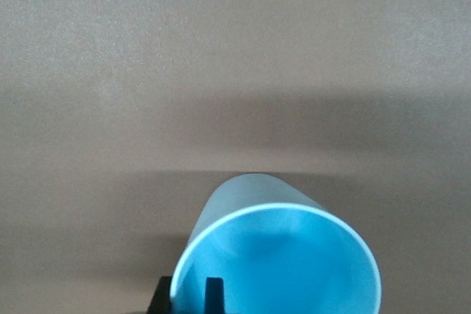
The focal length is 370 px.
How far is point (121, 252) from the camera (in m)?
0.223
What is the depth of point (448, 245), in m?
0.217
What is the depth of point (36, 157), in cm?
20.9
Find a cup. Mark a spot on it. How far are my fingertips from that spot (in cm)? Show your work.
Where the fingertips would meet: pixel (190, 312), depth: about 16.4 cm
Cup: pixel (294, 266), depth: about 19.1 cm
Ahead = object depth - fingertip depth = 19.1 - 16.4 = 2.7 cm
Right of the fingertips: about 5.2 cm
Down from the fingertips: about -1.4 cm
Total distance = sqrt(ahead^2 + right^2 + down^2) = sqrt(2.7^2 + 5.2^2 + (-1.4)^2) = 6.0 cm
